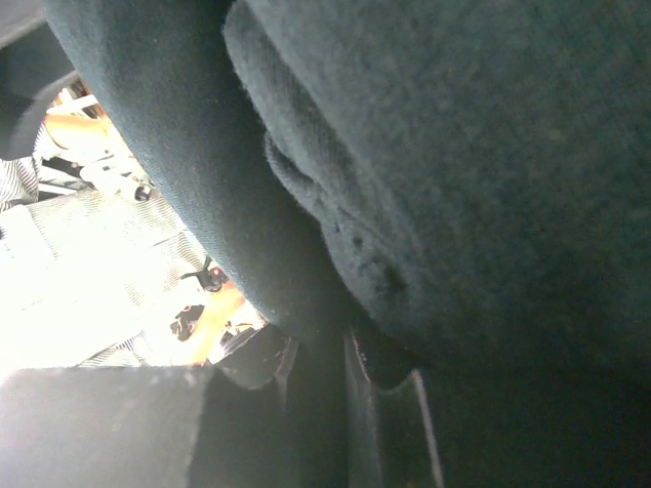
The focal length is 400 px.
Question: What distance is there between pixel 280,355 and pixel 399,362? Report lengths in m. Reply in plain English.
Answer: The distance separating pixel 280,355 and pixel 399,362 is roughly 0.025 m.

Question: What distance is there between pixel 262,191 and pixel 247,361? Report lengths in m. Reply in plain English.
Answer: The distance separating pixel 262,191 and pixel 247,361 is roughly 0.043 m.

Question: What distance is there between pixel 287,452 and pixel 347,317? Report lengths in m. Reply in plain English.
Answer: The distance separating pixel 287,452 and pixel 347,317 is roughly 0.047 m.

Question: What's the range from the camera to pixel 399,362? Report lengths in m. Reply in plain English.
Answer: From the lens, pixel 399,362 is about 0.079 m away.

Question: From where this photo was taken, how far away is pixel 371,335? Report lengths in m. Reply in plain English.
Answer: The depth at pixel 371,335 is 0.095 m.

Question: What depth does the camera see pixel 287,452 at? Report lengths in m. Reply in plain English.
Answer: In camera coordinates, pixel 287,452 has a depth of 0.061 m.

